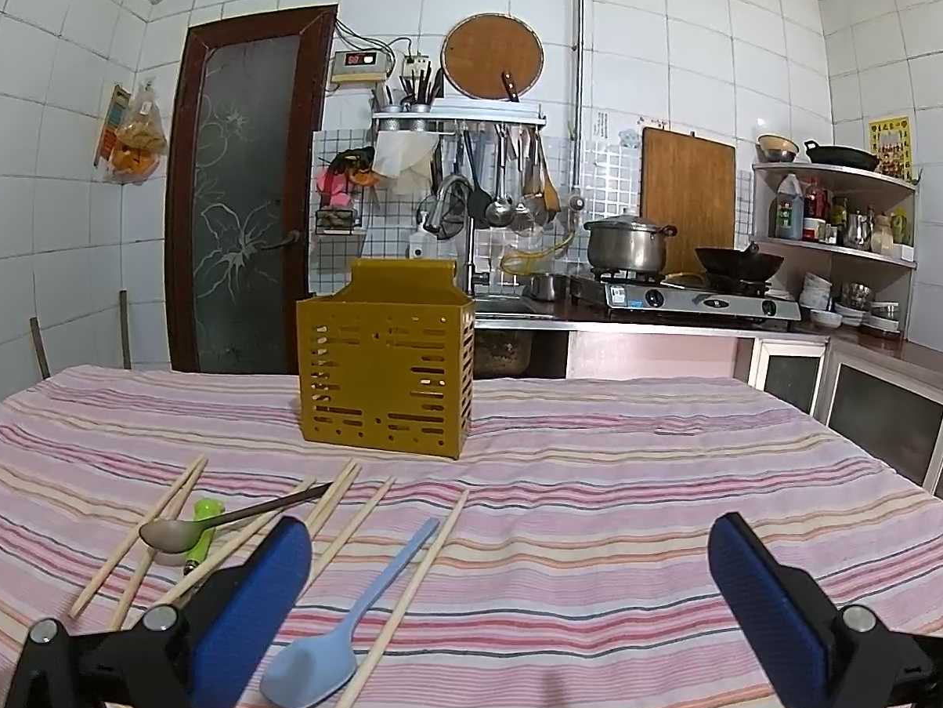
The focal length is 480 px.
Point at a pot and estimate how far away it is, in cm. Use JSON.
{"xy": [626, 245], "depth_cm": 134.8}
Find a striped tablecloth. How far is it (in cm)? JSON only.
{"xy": [623, 502], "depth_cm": 33.6}
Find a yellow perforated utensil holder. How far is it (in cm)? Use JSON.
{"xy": [386, 368], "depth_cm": 40.3}
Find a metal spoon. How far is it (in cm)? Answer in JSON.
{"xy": [171, 532], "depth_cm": 22.4}
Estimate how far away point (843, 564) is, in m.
0.24
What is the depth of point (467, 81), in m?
1.50
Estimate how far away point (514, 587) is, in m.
0.24
